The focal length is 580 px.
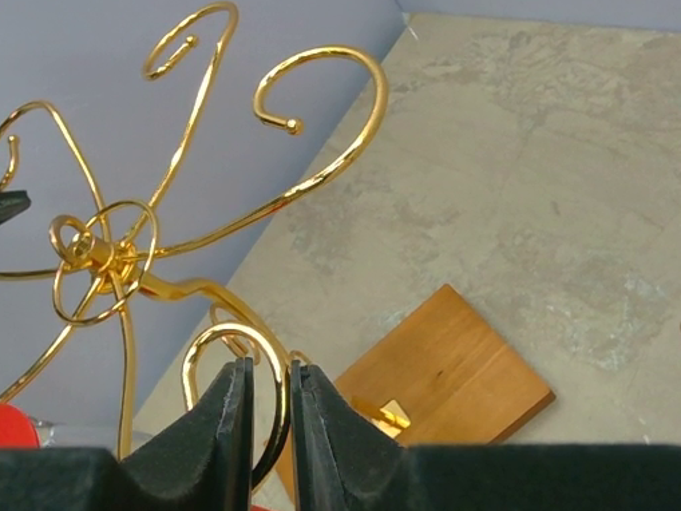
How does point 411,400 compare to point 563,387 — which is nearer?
point 563,387

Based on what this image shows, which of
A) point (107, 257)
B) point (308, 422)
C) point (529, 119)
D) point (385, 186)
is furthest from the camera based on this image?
point (385, 186)

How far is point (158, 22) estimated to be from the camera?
1.697 ft

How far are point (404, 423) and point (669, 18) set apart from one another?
396mm

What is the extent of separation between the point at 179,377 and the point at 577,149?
0.443m

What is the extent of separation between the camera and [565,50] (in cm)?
55.9

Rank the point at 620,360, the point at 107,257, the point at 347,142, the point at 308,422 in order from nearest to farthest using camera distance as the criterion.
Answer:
the point at 308,422
the point at 107,257
the point at 620,360
the point at 347,142

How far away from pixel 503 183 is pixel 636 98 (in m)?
0.122

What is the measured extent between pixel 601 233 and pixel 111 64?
43.2 centimetres

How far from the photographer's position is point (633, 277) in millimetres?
435

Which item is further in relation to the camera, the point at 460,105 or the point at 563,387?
the point at 460,105

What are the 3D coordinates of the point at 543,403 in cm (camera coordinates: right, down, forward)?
(13.8, 10.2, 41.5)

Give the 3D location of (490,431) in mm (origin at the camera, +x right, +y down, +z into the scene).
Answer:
(103, 123, 416)

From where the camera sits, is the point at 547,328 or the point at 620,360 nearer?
the point at 620,360

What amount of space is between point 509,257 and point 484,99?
0.576 ft

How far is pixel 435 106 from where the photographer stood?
606 mm

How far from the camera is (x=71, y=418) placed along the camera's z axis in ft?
1.955

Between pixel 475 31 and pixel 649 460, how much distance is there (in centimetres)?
65.3

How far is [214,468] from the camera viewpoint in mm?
74

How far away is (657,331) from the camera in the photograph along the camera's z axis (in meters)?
0.412

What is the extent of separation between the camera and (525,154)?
0.528m

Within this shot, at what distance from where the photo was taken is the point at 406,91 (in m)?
0.637

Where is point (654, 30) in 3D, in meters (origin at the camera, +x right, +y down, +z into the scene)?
(0.266, -0.192, 0.521)
